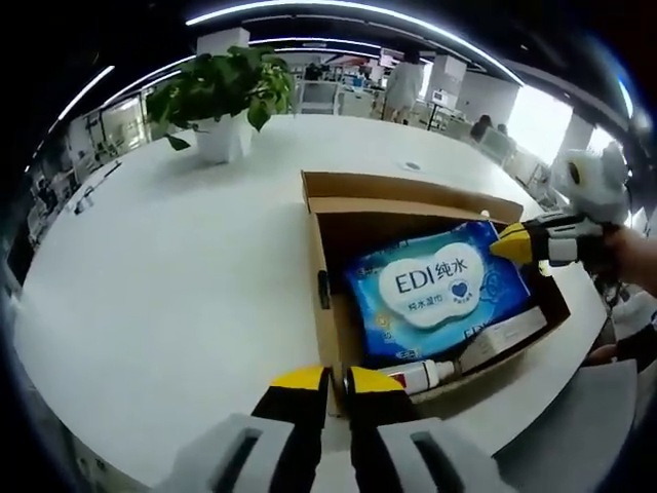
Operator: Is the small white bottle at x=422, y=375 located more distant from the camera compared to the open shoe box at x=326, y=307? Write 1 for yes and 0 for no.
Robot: 1
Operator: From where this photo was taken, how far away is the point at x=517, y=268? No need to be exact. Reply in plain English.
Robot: It's 17cm away.
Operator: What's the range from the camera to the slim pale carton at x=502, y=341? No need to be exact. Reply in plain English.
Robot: Depth: 15cm.
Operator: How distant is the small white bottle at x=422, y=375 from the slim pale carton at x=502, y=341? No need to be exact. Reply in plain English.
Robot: Somewhere around 8cm.
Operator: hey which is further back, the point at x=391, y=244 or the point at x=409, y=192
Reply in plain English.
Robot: The point at x=409, y=192 is farther.
